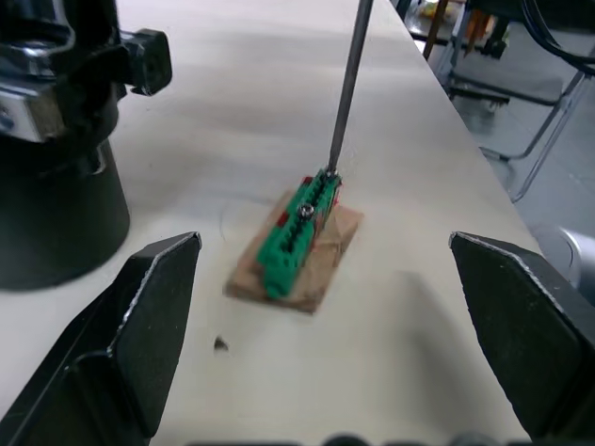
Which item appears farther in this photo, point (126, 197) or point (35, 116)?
point (126, 197)

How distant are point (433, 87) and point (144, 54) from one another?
0.211 meters

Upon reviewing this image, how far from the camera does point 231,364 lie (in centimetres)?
9.3

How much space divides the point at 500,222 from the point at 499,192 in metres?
0.022

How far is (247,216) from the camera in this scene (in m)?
0.133

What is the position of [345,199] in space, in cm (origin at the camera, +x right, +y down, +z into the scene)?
(1.9, -0.9, 14.6)

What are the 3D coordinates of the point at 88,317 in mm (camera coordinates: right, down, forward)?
(-35, 16, 61)

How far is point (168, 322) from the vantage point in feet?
0.253

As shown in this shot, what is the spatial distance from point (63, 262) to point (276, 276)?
0.059 m

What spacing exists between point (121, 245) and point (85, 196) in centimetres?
2.7

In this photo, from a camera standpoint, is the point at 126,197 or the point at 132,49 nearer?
the point at 132,49

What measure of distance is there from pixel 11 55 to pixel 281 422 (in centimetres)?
9.0

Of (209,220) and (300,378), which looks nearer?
(300,378)

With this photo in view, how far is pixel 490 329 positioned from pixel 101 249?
0.346 ft

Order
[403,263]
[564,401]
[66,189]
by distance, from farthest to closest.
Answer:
[403,263] > [66,189] > [564,401]

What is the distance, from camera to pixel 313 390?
9.1 centimetres

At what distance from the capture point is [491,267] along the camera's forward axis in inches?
3.20

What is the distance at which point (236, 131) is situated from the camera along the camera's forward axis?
6.87 inches

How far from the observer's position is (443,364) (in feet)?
0.321

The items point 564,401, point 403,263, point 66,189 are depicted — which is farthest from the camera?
point 403,263

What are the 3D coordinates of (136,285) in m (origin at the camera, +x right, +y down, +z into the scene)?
(-0.029, 0.011, 0.066)

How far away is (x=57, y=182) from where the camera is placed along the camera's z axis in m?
0.087

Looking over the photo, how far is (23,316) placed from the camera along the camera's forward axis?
0.098 meters
